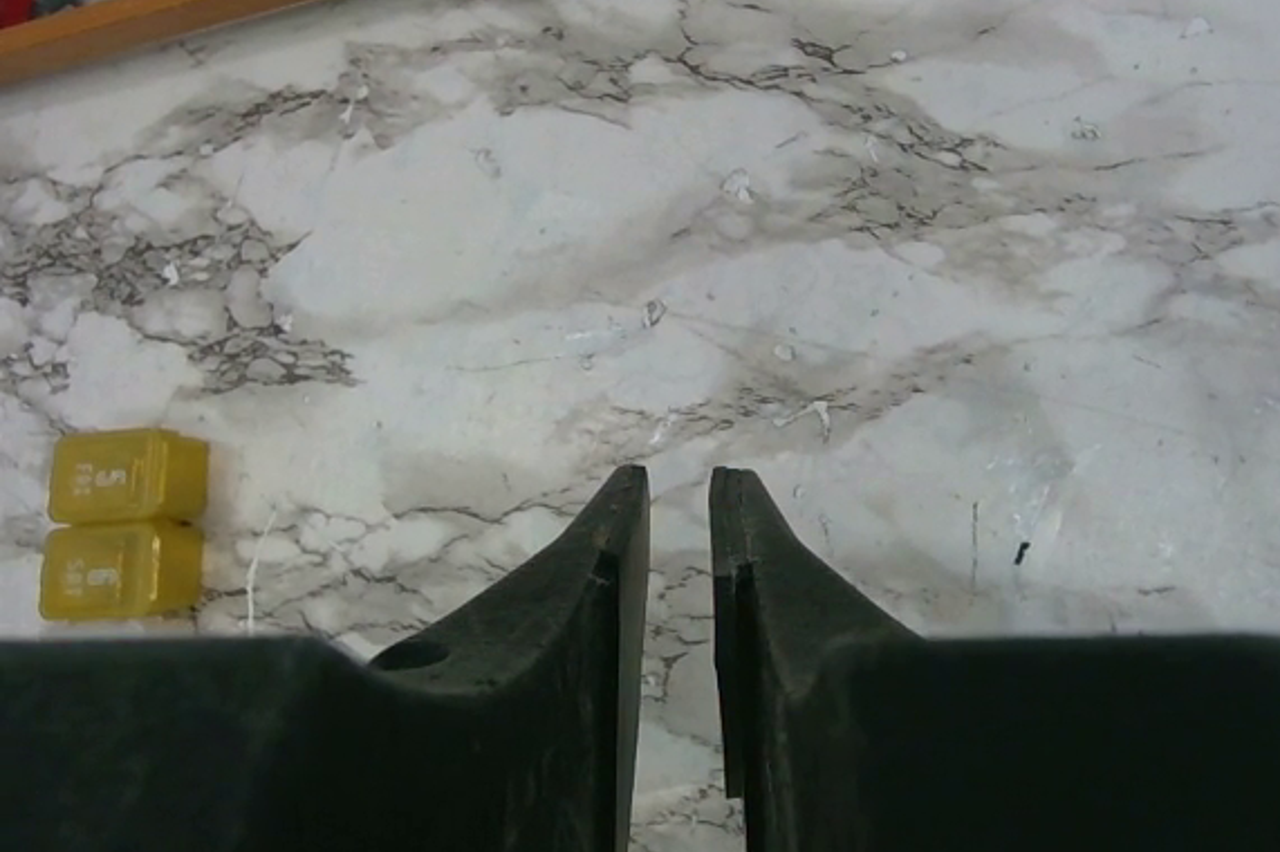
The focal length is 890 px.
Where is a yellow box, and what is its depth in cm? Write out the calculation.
Pixel: (113, 476)
Opposite edges: (126, 432), (130, 519)
Apparent span = √((130 − 126)² + (519 − 432)²) = 87 px
Real span ≈ 2.7 cm
Depth = focal length × real span / apparent span = 890 × 2.7 / 87 = 27.6 cm
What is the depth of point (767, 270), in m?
0.256
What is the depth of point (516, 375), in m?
0.270
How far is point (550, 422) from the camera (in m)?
0.264
